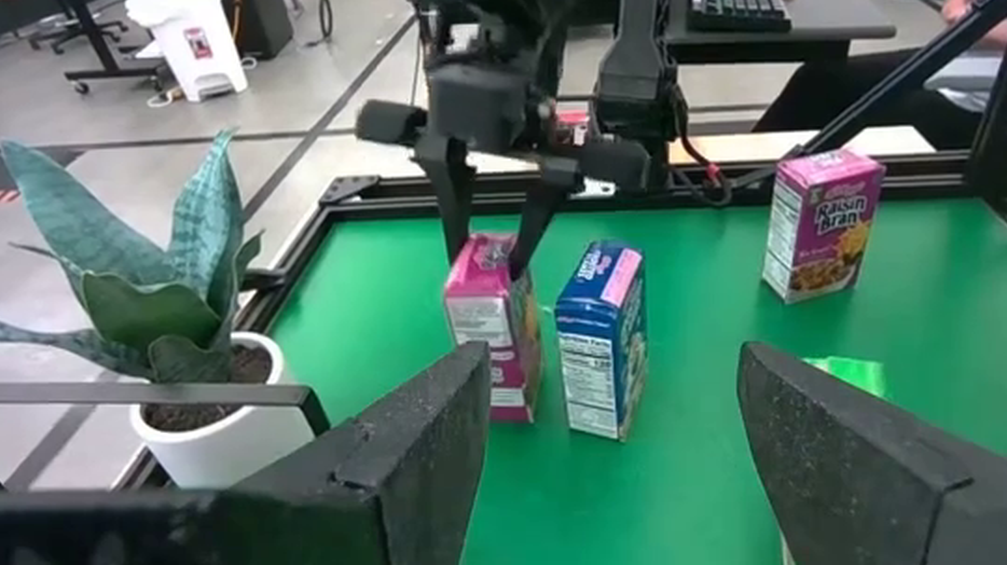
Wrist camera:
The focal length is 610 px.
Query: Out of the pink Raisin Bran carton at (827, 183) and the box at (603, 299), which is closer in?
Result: The box
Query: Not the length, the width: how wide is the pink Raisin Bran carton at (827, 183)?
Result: 83 millimeters
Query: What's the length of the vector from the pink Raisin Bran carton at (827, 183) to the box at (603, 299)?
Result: 222 millimeters
